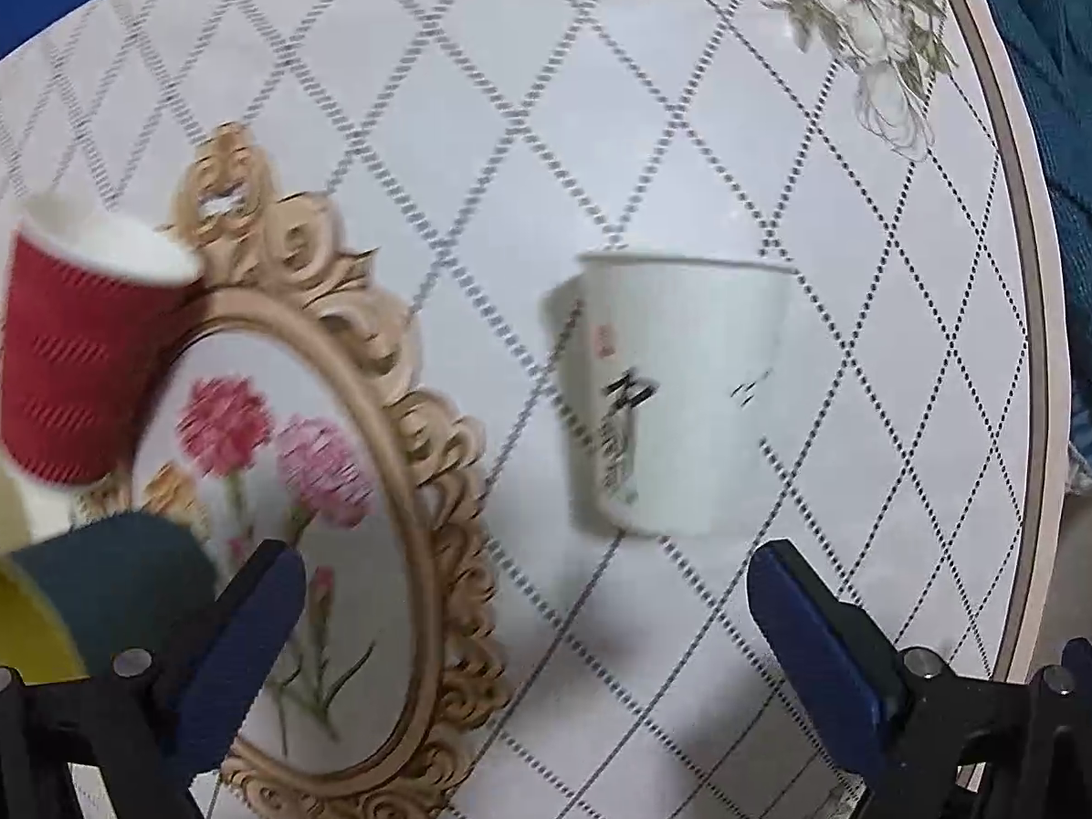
Query: How about the white cup at 679,332, does it exceed 0.04 m across?
Result: yes
Query: Estimate depth: the red cup at 96,287.
Result: 0.149 m
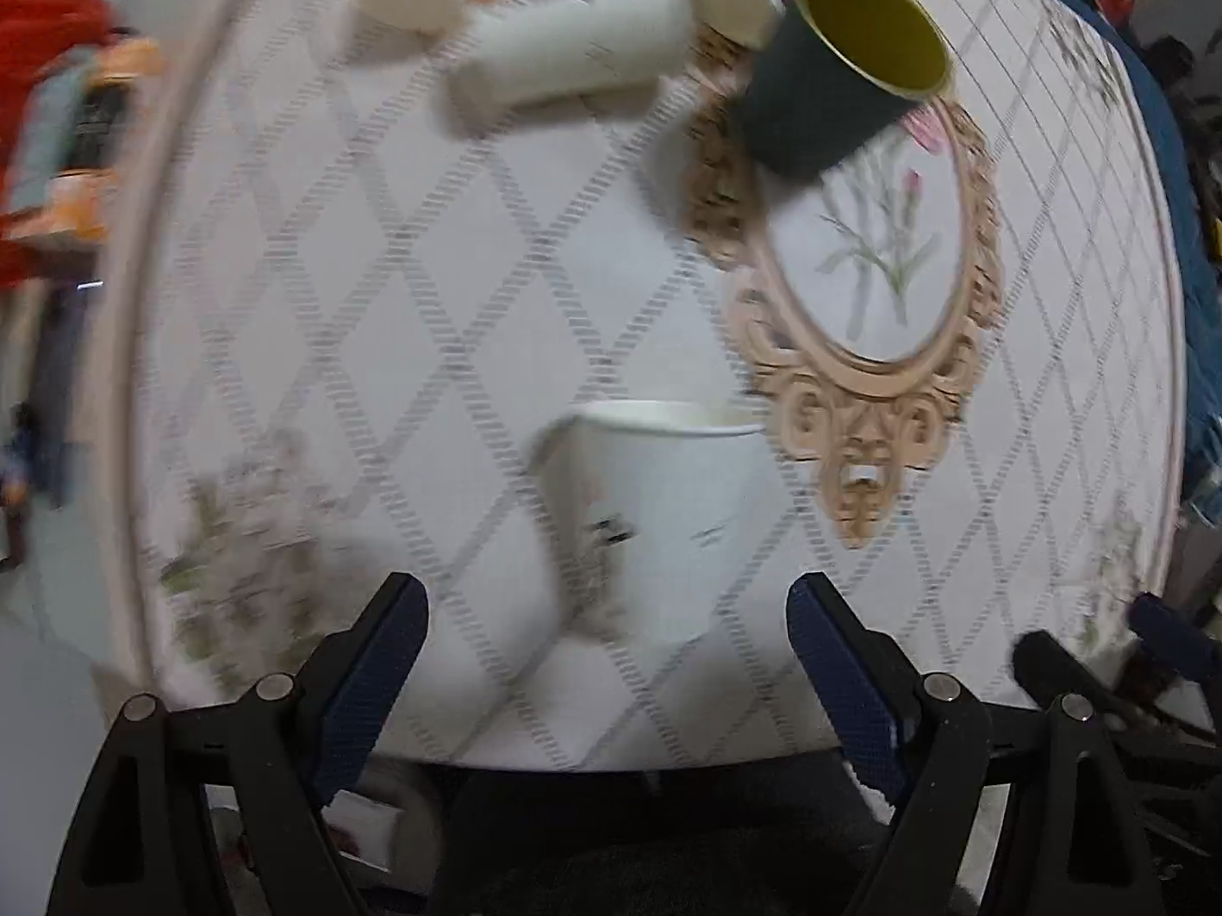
Query: Estimate depth: the dark green cup at 799,90.
Result: 0.167 m
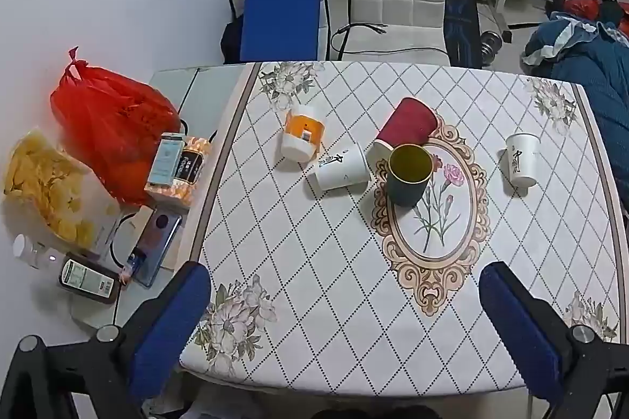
Query: Estimate depth: the red cup at 413,121.
Result: 0.583 m
